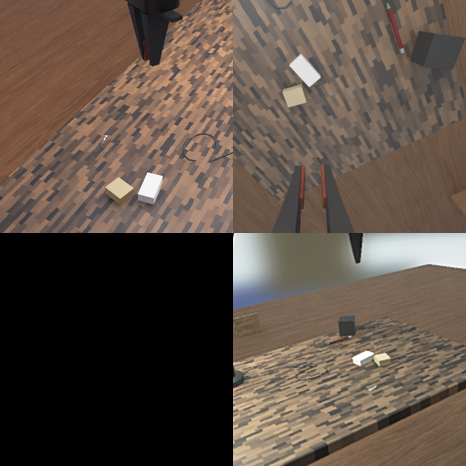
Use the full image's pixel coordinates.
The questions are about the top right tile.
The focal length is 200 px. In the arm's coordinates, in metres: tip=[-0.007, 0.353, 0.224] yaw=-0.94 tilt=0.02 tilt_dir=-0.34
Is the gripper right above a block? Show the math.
Block: at (305, 70)
Where the gripper would land: (309, 75)
Gap right in the image ≈ -0.009 m
Gap up in the image ≈ 0.011 m
Image right, in the arm's axes = (cos(yaw), sin(yaw)) = (cos(-0.94), sin(-0.94)) = (0.590, -0.808)
Image up, in the arm's axes = (-sin(yaw), cos(yaw)) = (0.808, 0.590)
Move = gap right × image right + gap up × image up = -0.009 × (0.590, -0.808) + 0.011 × (0.808, 0.590) = (0.004, 0.014) m
Goal = tip + move = (-0.007, 0.353) + (0.004, 0.014) = (-0.003, 0.367) m
Length of the move = √(0.004² + 0.014²) = 0.015 m
Lined up (within 0.02 m)? 0.015 < 0.02, so yes
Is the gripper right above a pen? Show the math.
Pen: at (395, 28)
Where the gripper would land: (309, 75)
Gap right in the image ≈ 0.167 m
Gap up in the image ≈ 0.086 m
Image right, in the arm's axes = (cos(yaw), sin(yaw)) = (cos(-0.94), sin(-0.94)) = (0.590, -0.808)
Image up, in the arm's axes = (-sin(yaw), cos(yaw)) = (0.808, 0.590)
Move = gap right × image right + gap up × image up = 0.167 × (0.590, -0.808) + 0.086 × (0.808, 0.590) = (0.168, -0.084) m
Goal = tip + move = (-0.007, 0.353) + (0.168, -0.084) = (0.161, 0.269) m
Length of the move = √(0.168² + (-0.084)²) = 0.188 m
Lined up (within 0.02 m)? 0.188 ≥ 0.02, so no
